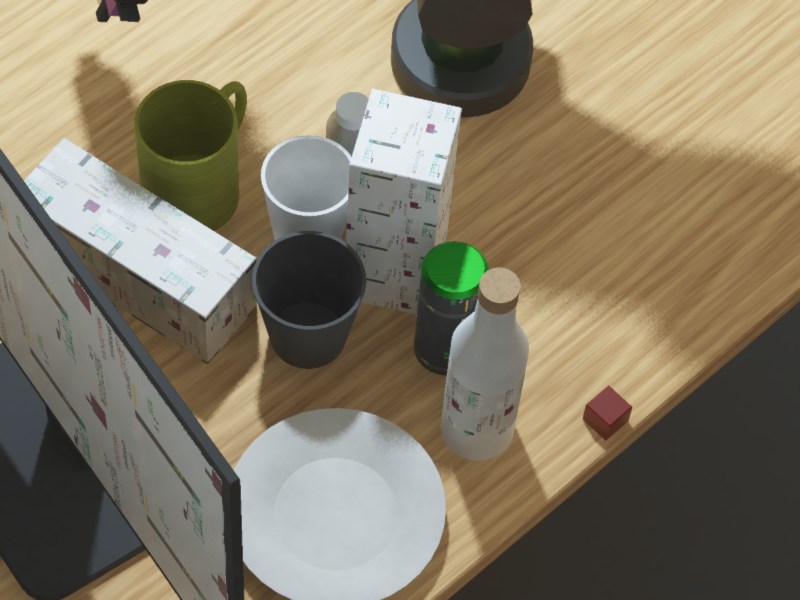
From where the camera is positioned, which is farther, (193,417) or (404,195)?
(404,195)

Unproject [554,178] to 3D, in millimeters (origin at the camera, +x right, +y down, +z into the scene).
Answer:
(134, -105, 2066)

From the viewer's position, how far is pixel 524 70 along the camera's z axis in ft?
6.834

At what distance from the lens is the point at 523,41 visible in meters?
2.095

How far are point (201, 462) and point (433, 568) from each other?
0.443 m

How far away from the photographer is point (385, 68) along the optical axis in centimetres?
211.6

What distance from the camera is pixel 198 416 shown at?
1.936 m

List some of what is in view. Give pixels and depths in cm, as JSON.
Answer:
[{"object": "plate", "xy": [338, 506], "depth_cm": 189.7}, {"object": "mug", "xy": [187, 136], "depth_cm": 203.2}]

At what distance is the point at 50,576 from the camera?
6.069ft

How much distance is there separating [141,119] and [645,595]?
100.2 centimetres

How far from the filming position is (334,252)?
1.930 meters

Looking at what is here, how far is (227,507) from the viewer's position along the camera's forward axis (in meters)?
1.479

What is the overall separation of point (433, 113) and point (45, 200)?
33.4cm

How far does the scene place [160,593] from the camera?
73.13 inches

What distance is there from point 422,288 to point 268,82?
324 mm

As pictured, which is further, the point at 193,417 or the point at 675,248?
the point at 675,248

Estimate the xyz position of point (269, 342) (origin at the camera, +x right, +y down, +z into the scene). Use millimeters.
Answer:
(-108, 35, 1973)

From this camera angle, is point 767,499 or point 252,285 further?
point 767,499
